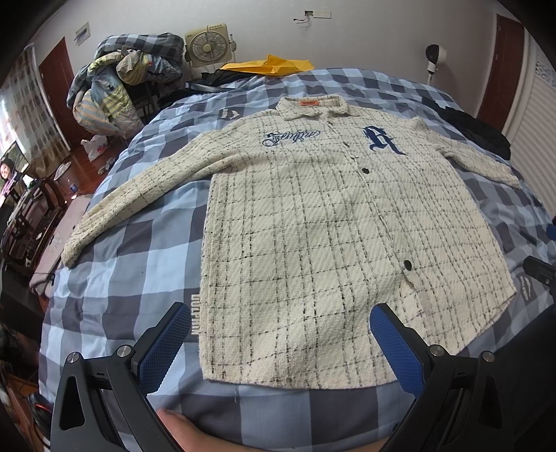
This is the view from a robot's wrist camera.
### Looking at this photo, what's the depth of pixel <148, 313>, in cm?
23.4

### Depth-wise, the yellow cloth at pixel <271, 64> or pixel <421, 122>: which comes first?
pixel <421, 122>

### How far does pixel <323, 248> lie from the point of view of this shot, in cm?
27.3

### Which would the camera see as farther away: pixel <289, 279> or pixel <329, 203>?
pixel <329, 203>

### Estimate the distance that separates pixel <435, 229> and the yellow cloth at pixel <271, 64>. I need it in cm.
86.9

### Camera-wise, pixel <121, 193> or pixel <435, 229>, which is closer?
pixel <435, 229>

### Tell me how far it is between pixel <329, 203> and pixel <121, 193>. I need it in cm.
44.1

